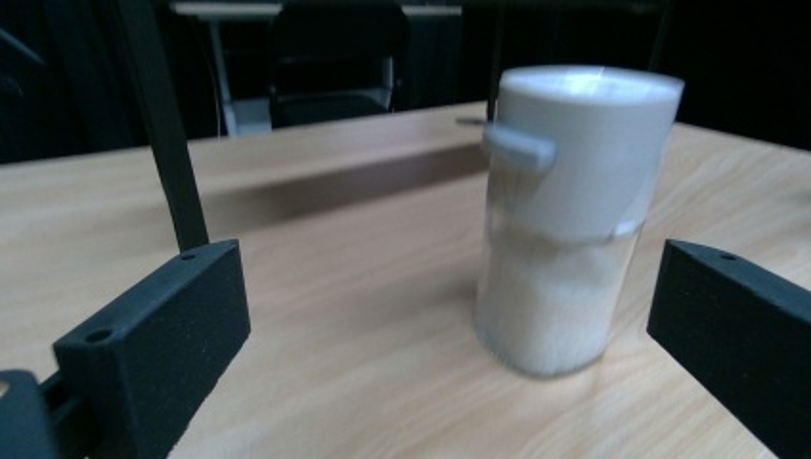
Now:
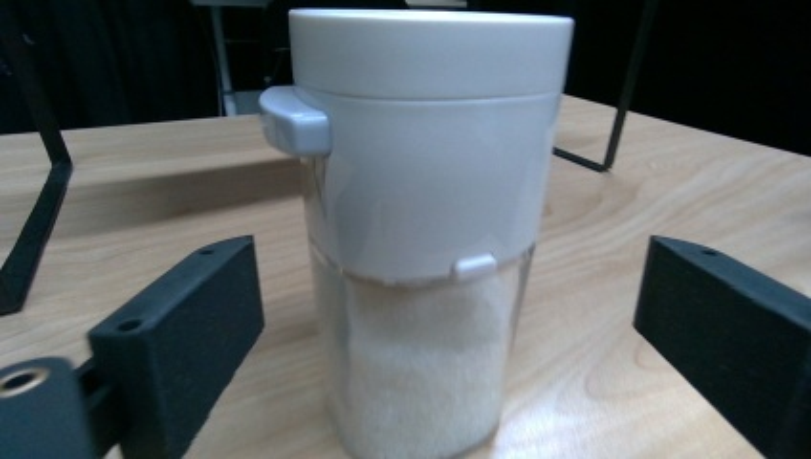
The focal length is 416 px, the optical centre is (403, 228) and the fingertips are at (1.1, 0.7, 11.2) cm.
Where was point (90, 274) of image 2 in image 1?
[254, 265]
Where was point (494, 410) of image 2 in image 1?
[604, 334]
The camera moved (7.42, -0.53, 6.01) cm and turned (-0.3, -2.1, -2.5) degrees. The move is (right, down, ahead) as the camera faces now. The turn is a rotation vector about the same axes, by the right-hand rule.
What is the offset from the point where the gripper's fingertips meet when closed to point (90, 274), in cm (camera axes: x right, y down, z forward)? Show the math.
Same point in image 1: (254, 265)
Lens distortion: small
Without the rotation = (254, 265) rotated by (0.3, 2.1, 2.5) degrees = (270, 256)
Shift in x = 270 - 90 = 180 px
Pixels from centre = 270 - 403 = -133 px
Depth = (focal length * move right - pixels from centre * move ahead) / shift = (416 * 7.42 - (-133) * 6.01) / 180 = (3086.72 - (-799.33)) / 180 = 3886.05 / 180 = 21.6 cm
Right of the camera ≈ -16.5 cm
Down from the camera ≈ 2.4 cm
From the fingertips = (right, down, depth) - fingertips = (-16.5, 2.4, 21.6) - (1.1, 0.7, 11.2) = (-17.6, 1.7, 10.4) cm
Between the fingers? no
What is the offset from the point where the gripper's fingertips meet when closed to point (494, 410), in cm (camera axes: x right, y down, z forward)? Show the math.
Same point in image 1: (604, 334)
Lens distortion: small
Without the rotation = (604, 334) rotated by (0.3, 2.1, 2.5) degrees = (618, 343)
Shift in x = 618 - 494 = 124 px
Pixels from centre = 618 - 403 = 215 px
Depth = (focal length * move right - pixels from centre * move ahead) / shift = (416 * 7.42 - 215 * 6.01) / 124 = (3086.72 - 1292.15) / 124 = 1794.57 / 124 = 14.5 cm
Right of the camera = (x - centre x) * depth / focal length = (494 - 403) * 14.5 / 416 = 3.2 cm
Down from the camera = (y - centre y) * depth / focal length = (410 - 228) * 14.5 / 416 = 6.3 cm
From the fingertips = (right, down, depth) - fingertips = (3.2, 6.3, 14.5) - (1.1, 0.7, 11.2) = (2.1, 5.6, 3.3) cm
Between the fingers? no
